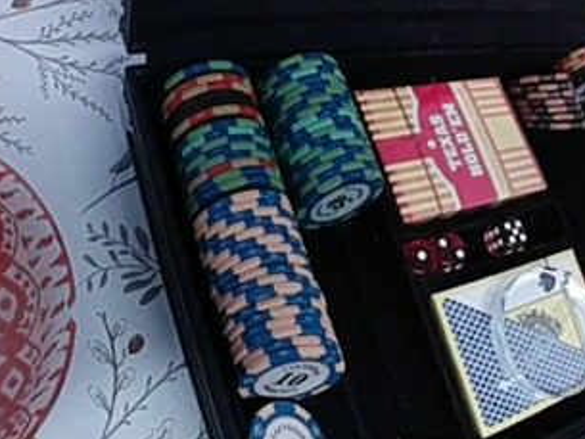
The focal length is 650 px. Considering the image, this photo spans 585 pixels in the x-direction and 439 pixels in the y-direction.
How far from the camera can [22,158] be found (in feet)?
0.838

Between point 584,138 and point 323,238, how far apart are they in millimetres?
170

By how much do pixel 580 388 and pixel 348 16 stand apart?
20.2 cm

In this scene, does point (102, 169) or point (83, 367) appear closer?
point (83, 367)

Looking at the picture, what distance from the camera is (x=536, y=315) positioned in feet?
0.907

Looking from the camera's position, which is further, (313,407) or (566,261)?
(566,261)

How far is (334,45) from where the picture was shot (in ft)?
0.917

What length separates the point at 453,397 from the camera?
0.837 feet

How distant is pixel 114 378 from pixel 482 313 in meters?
0.155

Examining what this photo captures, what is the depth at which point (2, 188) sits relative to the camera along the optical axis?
0.198m

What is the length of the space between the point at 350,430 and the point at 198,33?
6.71 inches

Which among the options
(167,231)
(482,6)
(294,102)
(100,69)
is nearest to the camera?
(167,231)

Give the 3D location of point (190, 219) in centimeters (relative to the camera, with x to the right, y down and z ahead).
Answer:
(-3.8, 0.0, 24.1)

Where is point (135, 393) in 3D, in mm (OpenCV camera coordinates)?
(-60, 66, 237)

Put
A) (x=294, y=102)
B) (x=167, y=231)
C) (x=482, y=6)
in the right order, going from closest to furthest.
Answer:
1. (x=167, y=231)
2. (x=294, y=102)
3. (x=482, y=6)

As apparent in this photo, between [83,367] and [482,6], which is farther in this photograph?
[482,6]

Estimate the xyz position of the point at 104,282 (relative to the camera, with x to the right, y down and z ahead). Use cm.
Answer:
(-7.4, 2.5, 25.0)

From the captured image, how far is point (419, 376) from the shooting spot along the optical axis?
0.265 meters

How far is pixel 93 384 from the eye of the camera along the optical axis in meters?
0.234

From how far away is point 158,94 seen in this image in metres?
0.253

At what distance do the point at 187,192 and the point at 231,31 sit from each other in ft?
0.234

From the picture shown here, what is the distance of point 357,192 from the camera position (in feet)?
0.870
